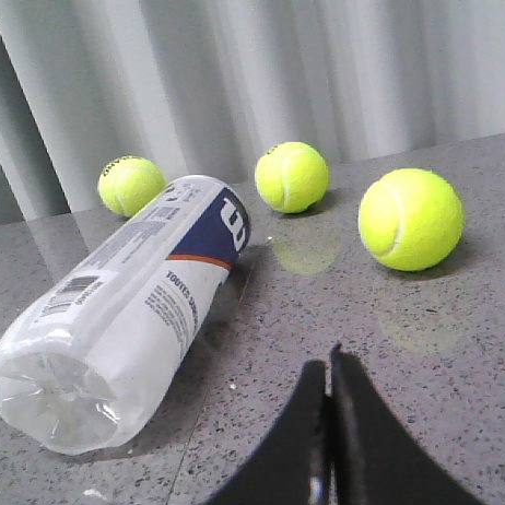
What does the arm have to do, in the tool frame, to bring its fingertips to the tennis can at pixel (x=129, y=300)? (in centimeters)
Left 9.3 cm, down 4.0 cm, forward 13.2 cm.
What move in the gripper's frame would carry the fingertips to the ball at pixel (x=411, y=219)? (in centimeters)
Right 5.0 cm, down 2.2 cm, forward 20.2 cm.
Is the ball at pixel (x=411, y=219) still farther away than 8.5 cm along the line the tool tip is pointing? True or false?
True.
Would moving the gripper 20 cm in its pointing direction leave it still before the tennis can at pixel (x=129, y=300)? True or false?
False.
